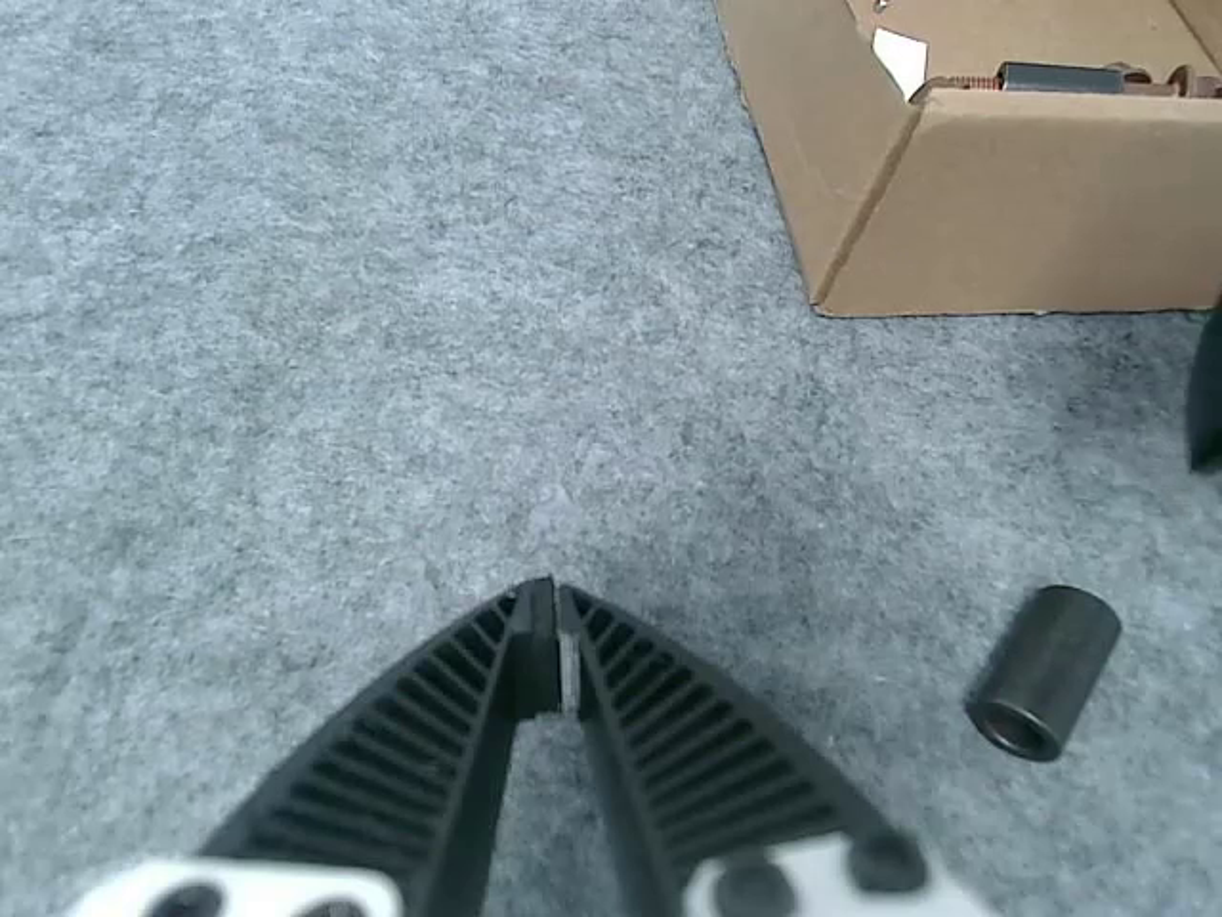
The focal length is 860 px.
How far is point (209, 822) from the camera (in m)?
0.139
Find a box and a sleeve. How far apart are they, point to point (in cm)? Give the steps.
Box: at (993, 182), depth ≈ 17.3 cm
Sleeve: at (1041, 673), depth ≈ 15.7 cm
Difference across the image ≈ 9.3 cm
Depth difference = 17.3 − 15.7 = 1.6 cm
Distance = √(difference across the image² + depth difference²) = √(9.3² + 1.6²) = 9.4 cm
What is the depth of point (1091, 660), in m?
0.160
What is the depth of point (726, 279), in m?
0.202
